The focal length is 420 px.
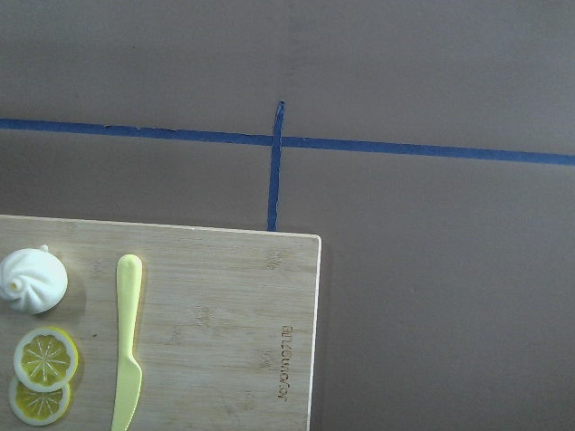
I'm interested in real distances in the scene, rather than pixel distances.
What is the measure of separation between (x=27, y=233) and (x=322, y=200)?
278mm

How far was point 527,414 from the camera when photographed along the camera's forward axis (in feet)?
1.332

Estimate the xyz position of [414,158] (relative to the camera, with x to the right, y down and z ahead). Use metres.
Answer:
(0.122, -0.055, 0.406)

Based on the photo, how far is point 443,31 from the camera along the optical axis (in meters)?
0.406

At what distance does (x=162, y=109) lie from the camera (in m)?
0.407

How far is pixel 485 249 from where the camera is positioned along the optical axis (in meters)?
0.406

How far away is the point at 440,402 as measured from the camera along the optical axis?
40.6cm

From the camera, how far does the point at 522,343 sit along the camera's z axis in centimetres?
40.6

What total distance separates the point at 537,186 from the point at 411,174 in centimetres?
12.2

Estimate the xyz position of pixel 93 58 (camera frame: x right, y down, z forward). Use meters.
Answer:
(-0.187, -0.152, 0.407)

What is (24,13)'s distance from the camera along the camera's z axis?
0.408 meters

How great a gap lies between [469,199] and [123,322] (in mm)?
346

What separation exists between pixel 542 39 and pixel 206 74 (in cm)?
32.6

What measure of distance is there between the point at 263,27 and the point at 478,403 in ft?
1.374

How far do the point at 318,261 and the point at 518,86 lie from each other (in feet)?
0.842

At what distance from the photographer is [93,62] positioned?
1.337 feet

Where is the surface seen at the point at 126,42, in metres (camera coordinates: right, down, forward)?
(-0.155, -0.167, 0.407)

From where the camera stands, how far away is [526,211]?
0.406 m
